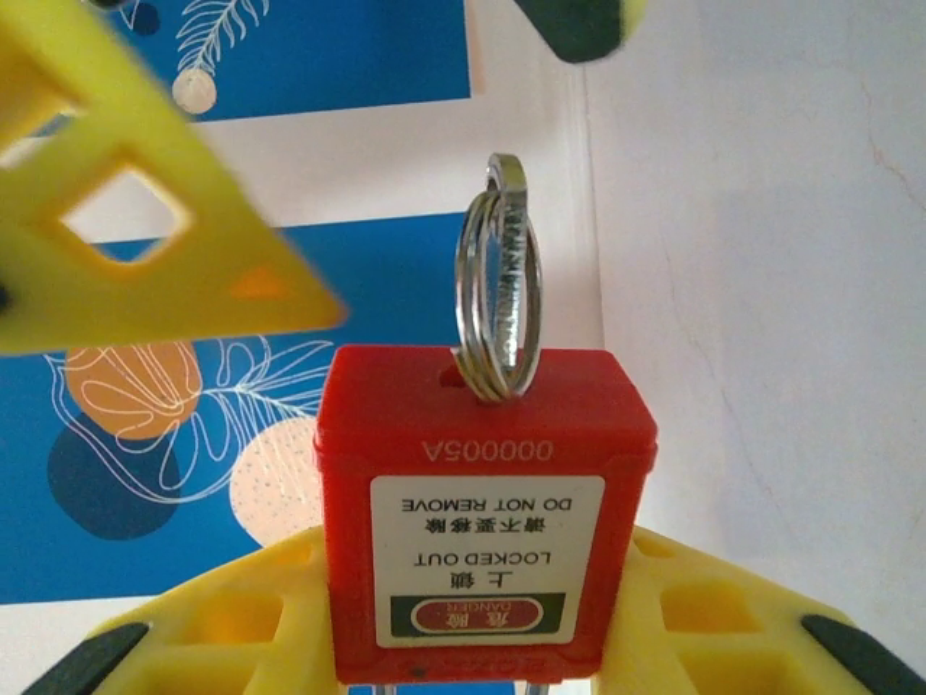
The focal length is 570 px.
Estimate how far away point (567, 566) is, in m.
0.073
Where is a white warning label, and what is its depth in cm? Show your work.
Position in the image: (481, 558)
Endpoints: (374, 561), (586, 561)
Size in pixels = 586 - 374 = 212 px
True size ≈ 2.6 cm
Distance = focal length · true size / size in pixels = 570 · 2.6 / 212 = 7.0 cm
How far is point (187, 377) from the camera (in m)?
0.652
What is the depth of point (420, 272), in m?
0.641
